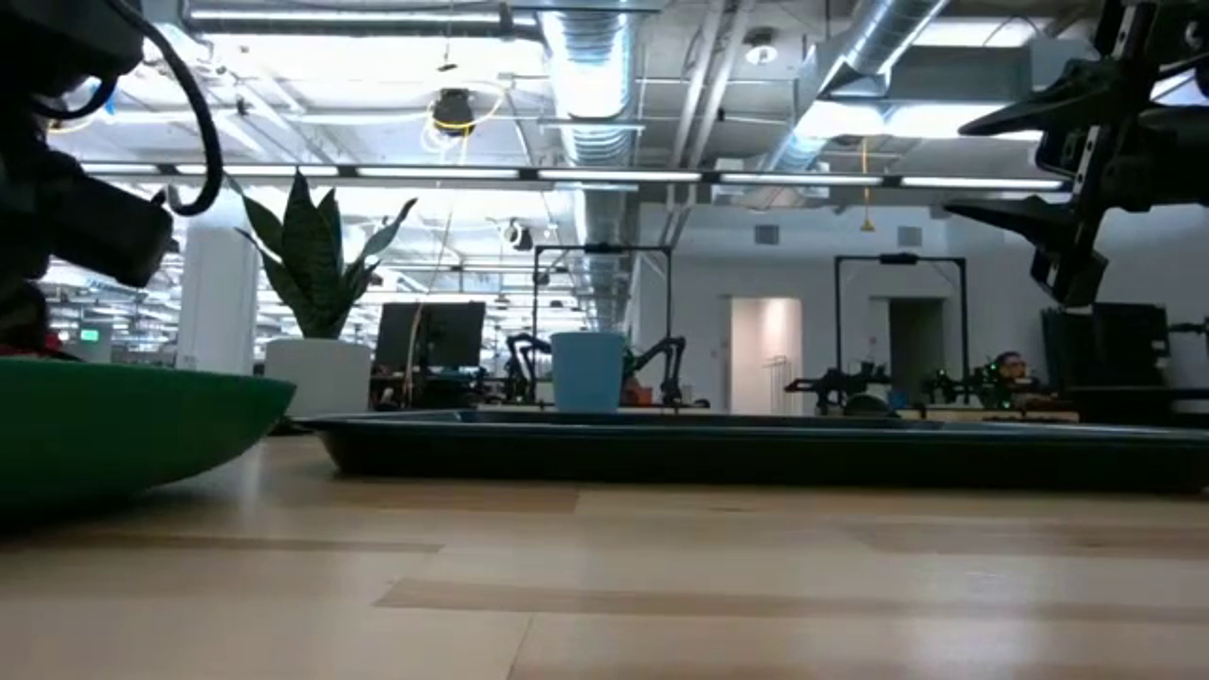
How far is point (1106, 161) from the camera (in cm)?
37.4
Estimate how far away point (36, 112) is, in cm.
31.8
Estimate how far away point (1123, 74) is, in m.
0.329
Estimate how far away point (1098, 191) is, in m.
0.394
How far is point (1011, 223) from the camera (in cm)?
38.9
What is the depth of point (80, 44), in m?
0.277
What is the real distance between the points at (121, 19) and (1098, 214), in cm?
54.5
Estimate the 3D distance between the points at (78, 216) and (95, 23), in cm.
9.1
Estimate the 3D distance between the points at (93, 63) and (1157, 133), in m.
0.554
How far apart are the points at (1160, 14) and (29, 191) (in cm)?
56.2
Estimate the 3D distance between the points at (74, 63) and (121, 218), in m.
0.072
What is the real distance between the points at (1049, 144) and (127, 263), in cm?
59.1
